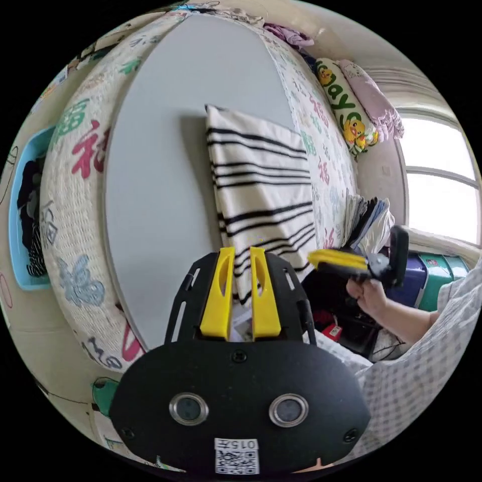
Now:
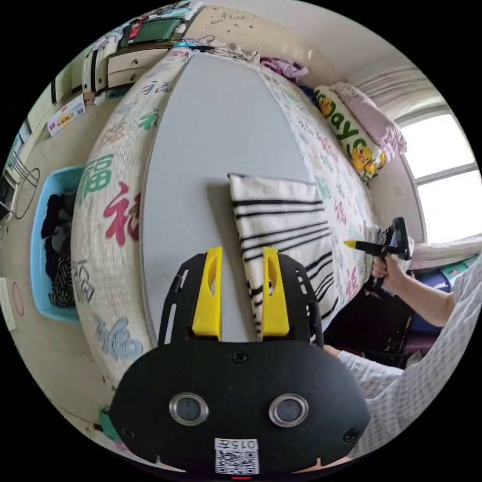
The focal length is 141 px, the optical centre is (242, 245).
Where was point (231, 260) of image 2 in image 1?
[203, 189]
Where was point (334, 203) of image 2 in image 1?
[318, 161]
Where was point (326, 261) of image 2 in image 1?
[305, 210]
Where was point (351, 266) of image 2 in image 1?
[329, 226]
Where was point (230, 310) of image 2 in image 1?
[197, 245]
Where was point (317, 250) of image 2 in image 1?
[295, 195]
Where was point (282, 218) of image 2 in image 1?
[260, 154]
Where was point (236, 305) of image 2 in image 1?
[205, 239]
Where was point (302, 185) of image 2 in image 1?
[286, 131]
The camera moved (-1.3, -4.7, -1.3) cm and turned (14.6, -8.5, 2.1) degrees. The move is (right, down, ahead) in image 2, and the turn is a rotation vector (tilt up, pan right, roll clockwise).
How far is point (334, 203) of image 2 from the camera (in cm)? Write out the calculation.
Match in image 1: (318, 161)
Lens distortion: too large to triangulate
Estimated depth ≈ 43.4 cm
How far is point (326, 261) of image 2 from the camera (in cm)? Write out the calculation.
Match in image 1: (305, 210)
Lens distortion: too large to triangulate
Estimated depth ≈ 29.0 cm
